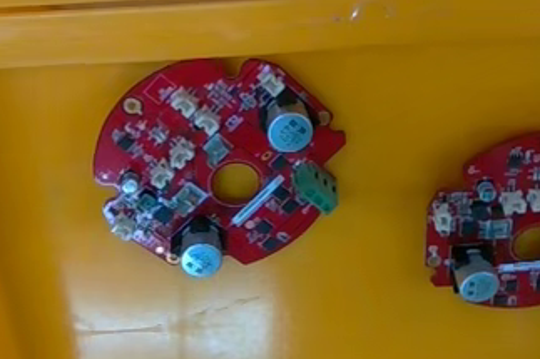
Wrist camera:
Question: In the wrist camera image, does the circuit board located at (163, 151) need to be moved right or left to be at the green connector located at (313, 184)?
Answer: Right

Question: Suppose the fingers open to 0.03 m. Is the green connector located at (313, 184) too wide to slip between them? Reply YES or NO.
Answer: NO

